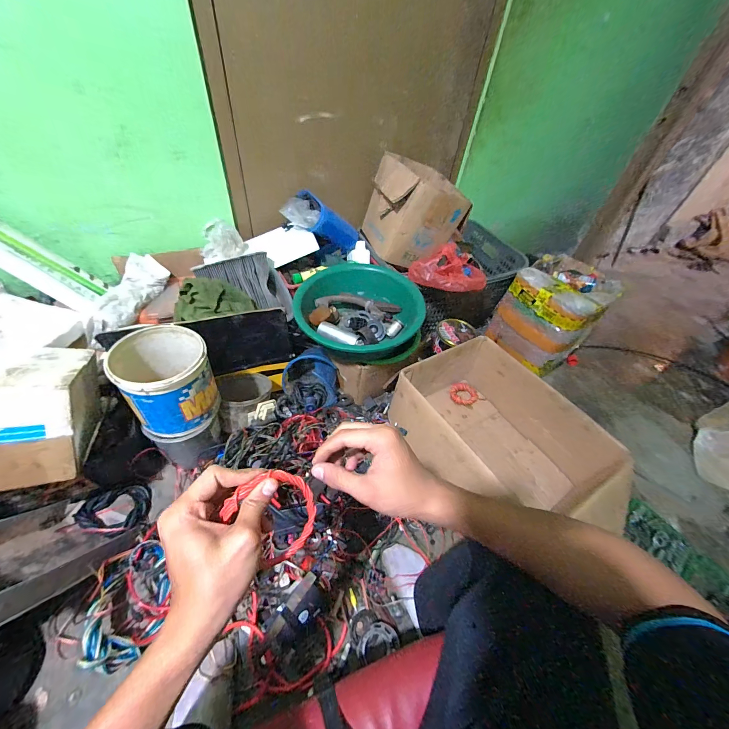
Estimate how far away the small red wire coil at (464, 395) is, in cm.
108.6
